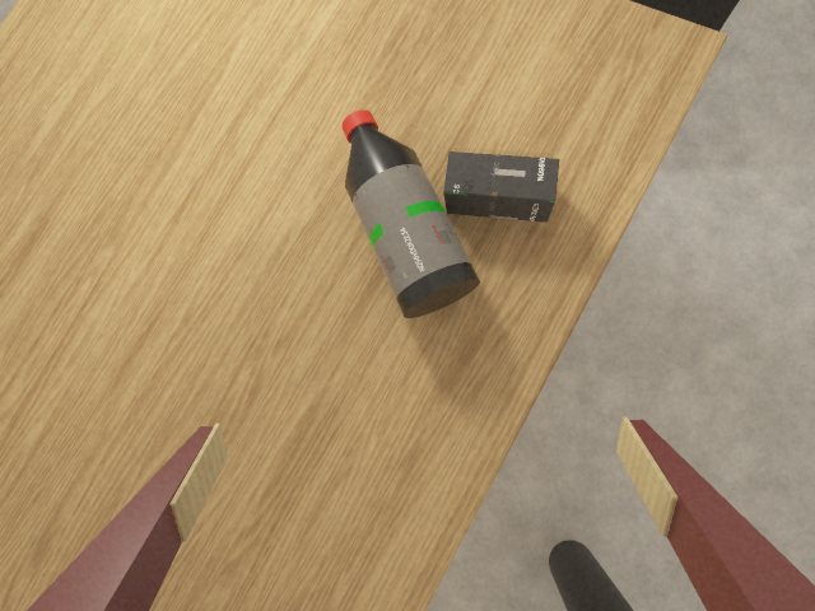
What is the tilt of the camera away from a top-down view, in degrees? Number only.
13
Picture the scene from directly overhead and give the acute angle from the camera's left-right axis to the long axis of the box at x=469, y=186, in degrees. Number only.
8
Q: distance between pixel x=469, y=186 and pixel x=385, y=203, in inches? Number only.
2.8
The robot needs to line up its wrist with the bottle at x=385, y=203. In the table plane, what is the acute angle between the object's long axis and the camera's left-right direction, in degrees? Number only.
66
